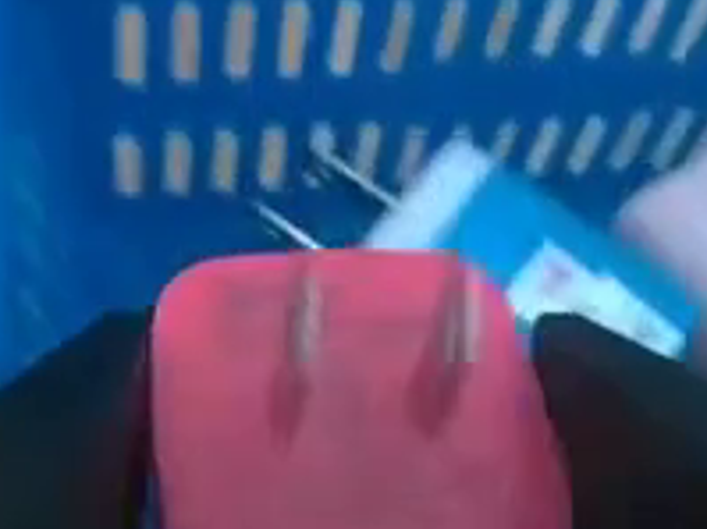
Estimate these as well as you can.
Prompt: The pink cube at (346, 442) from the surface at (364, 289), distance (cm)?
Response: approx. 1.4 cm

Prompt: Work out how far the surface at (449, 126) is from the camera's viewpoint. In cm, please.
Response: approx. 17.6 cm

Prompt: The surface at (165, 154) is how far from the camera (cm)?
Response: approx. 16.7 cm

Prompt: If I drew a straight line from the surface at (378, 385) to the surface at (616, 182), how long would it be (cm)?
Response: approx. 11.1 cm

